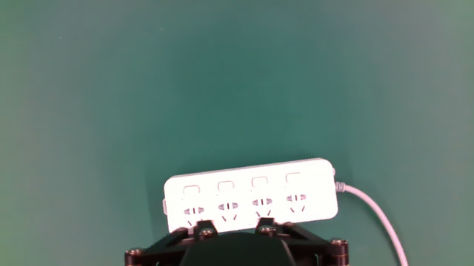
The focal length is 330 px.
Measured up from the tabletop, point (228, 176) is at 2.5 cm.
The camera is 44.0 cm above the tabletop.
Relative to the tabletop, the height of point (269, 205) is 2.6 cm.
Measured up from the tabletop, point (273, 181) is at 2.6 cm.
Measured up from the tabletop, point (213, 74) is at 0.0 cm.
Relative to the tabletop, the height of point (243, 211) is 2.6 cm.
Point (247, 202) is 2.6 cm above the tabletop.
